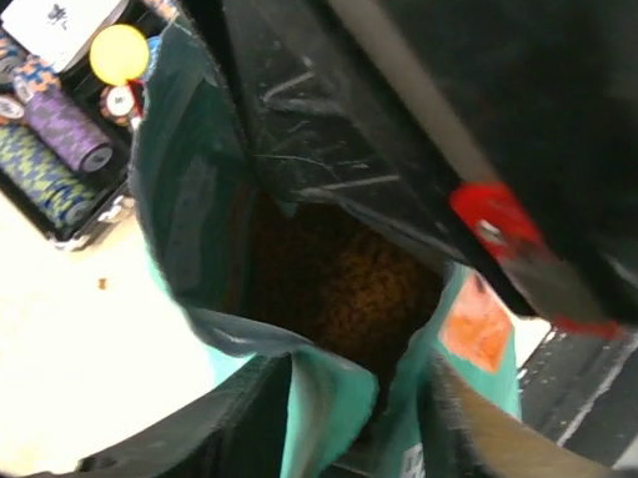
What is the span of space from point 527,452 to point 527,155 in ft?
0.177

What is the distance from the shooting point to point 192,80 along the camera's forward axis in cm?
10.8

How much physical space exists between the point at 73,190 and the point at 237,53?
1.417 feet

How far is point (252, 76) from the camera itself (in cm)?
8.9

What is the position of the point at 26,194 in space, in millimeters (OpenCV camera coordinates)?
(-243, -37, 483)

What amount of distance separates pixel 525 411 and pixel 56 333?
427 mm

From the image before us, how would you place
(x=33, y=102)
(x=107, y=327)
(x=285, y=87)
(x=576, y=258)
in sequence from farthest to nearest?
(x=107, y=327), (x=33, y=102), (x=285, y=87), (x=576, y=258)

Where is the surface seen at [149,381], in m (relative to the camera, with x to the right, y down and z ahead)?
(-0.152, 0.130, 0.500)

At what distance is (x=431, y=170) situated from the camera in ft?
0.148

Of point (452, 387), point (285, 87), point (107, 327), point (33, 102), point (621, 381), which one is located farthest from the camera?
point (107, 327)

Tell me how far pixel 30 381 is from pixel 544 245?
1.877 ft

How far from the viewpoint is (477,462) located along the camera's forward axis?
7.0 centimetres

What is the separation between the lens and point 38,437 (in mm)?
517

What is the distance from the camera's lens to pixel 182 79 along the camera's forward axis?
0.107 meters

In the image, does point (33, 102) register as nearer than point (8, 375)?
Yes

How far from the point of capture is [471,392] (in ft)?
0.339

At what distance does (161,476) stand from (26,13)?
0.539 meters

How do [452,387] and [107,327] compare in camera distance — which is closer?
[452,387]

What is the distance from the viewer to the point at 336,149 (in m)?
0.090

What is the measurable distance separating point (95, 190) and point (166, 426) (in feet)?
1.432

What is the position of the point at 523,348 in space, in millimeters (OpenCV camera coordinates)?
(177, 95, 441)

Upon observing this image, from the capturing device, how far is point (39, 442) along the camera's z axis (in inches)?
20.36

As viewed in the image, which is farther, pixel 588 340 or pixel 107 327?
pixel 107 327
